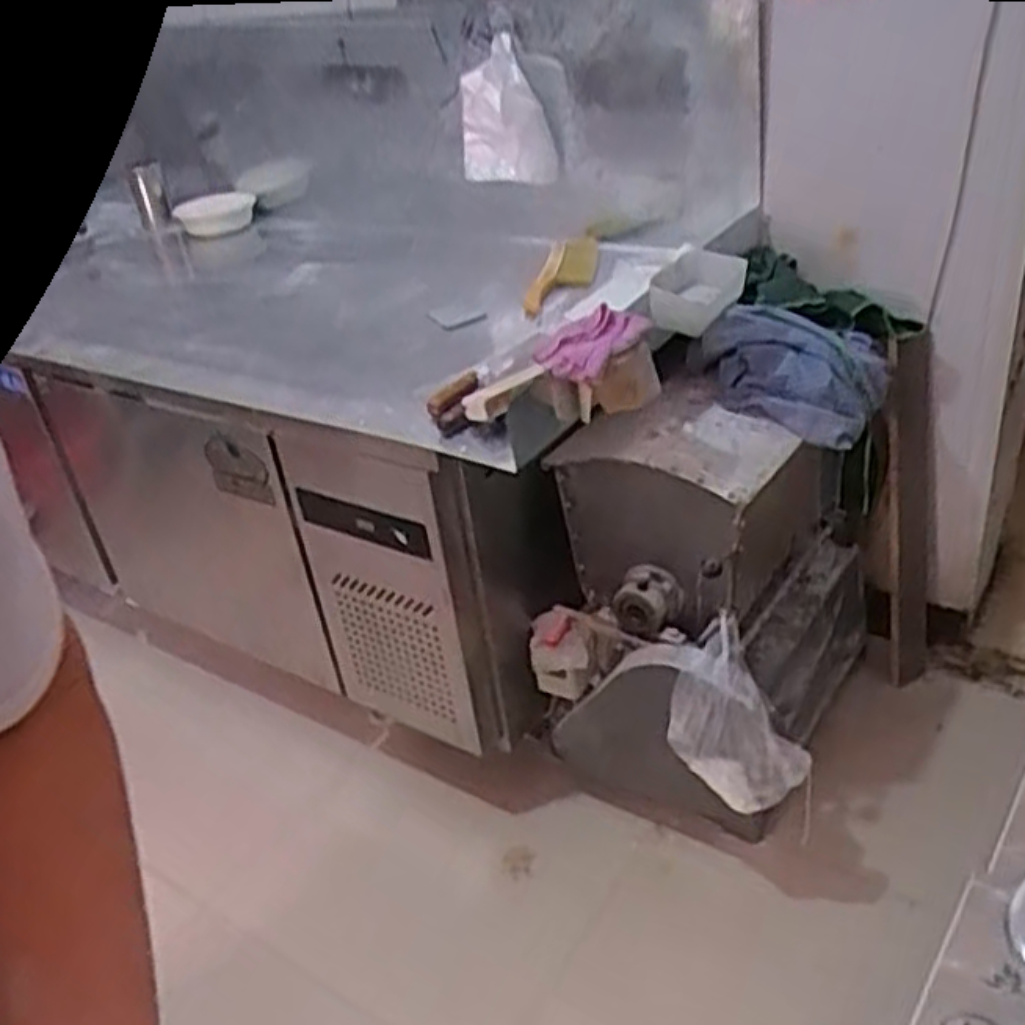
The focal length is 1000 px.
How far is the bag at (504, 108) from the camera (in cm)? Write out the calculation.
Edges: (506, 32), (513, 182)
Actual size ≈ 25.0 cm
Apparent size = √((513 - 506)² + (182 - 32)²) = 150 px
Distance = focal length × actual size / apparent size = 1000 × 25.0 / 150 = 166.7 cm
